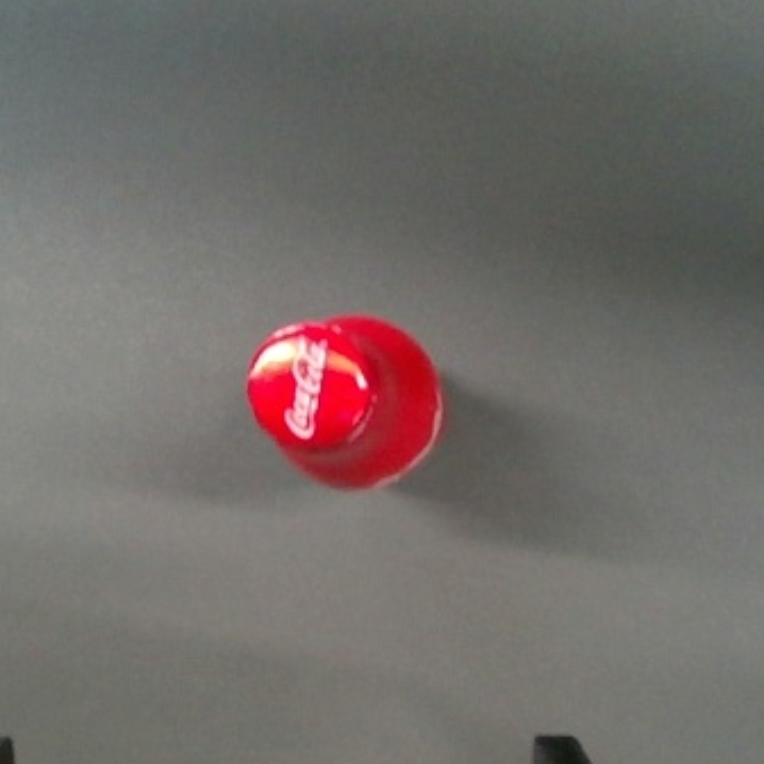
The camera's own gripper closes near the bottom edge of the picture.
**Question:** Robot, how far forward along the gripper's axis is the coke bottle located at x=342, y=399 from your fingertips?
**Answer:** 2.9cm.

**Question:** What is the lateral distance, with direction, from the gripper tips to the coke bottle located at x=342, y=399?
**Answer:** Right by 1.4cm.

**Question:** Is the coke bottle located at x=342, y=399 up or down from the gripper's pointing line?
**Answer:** Up.

